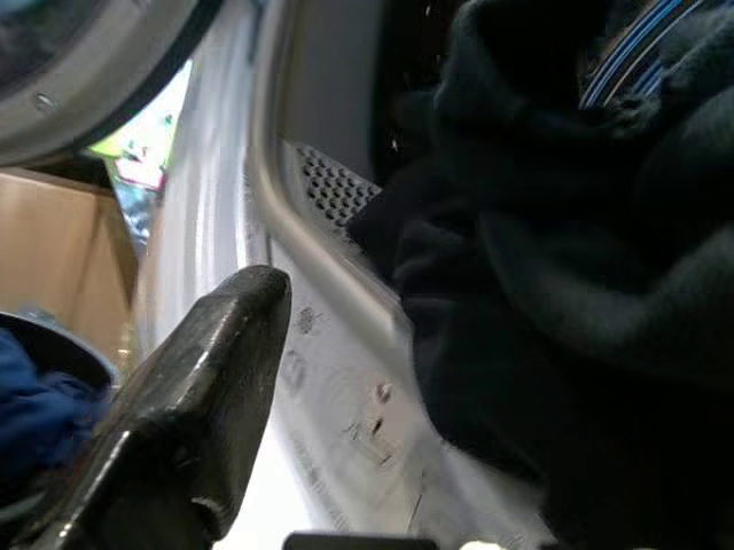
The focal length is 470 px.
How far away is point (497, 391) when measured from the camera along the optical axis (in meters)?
0.084

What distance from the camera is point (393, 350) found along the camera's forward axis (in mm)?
138

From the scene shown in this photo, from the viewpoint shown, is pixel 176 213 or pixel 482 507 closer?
pixel 482 507

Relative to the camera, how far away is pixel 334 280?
162 millimetres

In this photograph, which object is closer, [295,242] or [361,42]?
[295,242]

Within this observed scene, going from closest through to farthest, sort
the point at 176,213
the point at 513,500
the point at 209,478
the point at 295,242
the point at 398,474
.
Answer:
1. the point at 209,478
2. the point at 513,500
3. the point at 398,474
4. the point at 295,242
5. the point at 176,213

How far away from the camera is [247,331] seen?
72 millimetres

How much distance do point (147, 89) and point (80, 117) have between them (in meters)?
0.044

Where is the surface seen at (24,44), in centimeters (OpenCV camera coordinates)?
(-18.5, -12.2, 24.6)

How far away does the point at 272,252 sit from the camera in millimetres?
200

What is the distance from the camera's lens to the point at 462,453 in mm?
104

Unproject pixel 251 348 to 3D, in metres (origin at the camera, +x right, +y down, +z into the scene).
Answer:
(-0.019, 0.012, 0.073)

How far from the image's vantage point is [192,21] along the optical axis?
0.262m

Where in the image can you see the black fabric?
(572, 287)

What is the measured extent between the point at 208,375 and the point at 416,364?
2.24 inches

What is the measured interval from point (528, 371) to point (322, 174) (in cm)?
17.1

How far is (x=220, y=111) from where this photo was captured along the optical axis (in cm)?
24.6

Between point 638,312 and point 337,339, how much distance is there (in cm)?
10.6
